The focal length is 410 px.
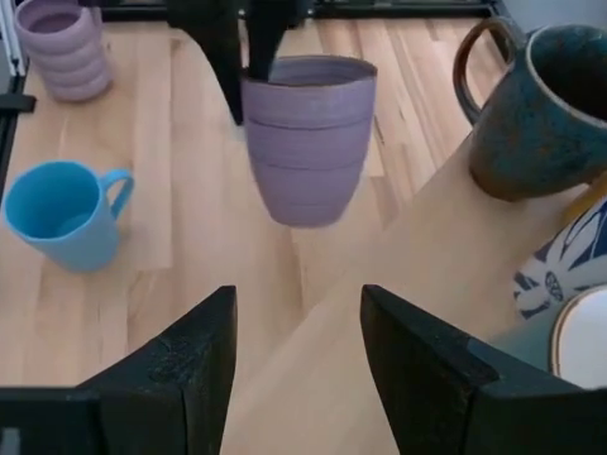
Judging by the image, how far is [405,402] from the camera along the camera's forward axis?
0.083 metres

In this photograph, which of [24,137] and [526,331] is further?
[24,137]

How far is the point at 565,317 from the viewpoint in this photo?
0.191 meters

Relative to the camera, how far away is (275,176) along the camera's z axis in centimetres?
26.8

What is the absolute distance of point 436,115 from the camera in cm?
61.0

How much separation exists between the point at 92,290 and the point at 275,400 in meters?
0.259

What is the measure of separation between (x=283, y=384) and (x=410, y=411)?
0.201m

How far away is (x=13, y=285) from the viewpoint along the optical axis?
402 mm

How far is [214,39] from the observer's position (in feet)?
0.773

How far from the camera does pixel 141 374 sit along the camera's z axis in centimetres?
5.8

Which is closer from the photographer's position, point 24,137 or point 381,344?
point 381,344

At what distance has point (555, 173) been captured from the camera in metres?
0.309

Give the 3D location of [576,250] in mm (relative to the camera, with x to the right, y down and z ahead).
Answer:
(163, 14, 261)

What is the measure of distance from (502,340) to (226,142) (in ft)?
1.324

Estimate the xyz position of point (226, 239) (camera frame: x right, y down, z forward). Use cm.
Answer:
(-8.9, 1.4, 46.7)

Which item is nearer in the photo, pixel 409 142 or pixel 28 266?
pixel 28 266

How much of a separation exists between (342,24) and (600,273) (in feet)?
1.866

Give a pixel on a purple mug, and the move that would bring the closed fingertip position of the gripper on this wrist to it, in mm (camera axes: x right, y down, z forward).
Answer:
(309, 137), offset (3, -72, 134)
